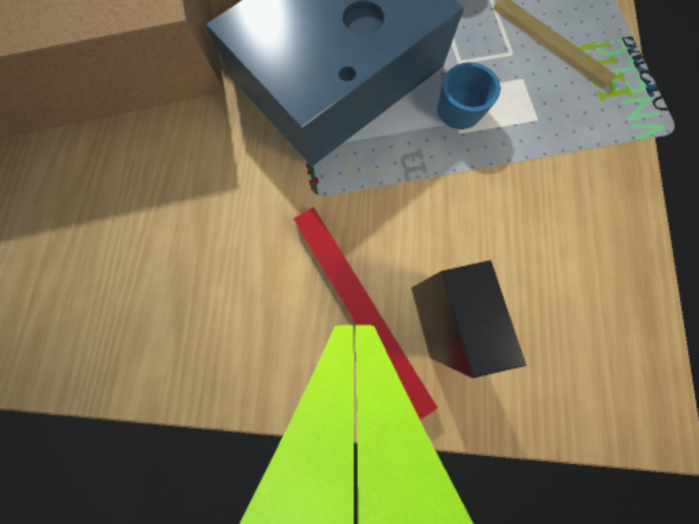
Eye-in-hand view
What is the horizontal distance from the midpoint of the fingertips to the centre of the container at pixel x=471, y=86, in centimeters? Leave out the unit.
21.8
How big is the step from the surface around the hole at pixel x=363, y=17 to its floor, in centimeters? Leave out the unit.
0.6
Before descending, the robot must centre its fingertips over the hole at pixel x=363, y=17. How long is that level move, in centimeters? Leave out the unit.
23.4
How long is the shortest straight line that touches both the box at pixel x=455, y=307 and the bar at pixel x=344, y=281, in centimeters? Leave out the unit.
1.6
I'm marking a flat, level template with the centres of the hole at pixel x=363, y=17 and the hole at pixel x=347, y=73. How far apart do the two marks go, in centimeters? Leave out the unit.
5.3
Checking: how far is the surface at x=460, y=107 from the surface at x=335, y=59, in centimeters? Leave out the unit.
10.6
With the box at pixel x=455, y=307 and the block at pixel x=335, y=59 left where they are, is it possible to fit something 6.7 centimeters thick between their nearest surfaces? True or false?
true
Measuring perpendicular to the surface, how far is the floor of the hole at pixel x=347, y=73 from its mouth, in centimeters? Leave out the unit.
0.6
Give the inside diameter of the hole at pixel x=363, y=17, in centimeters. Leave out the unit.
3.2
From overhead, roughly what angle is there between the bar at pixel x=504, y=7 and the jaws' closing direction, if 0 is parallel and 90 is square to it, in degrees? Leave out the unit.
46
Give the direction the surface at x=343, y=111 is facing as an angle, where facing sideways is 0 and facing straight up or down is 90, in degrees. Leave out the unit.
0
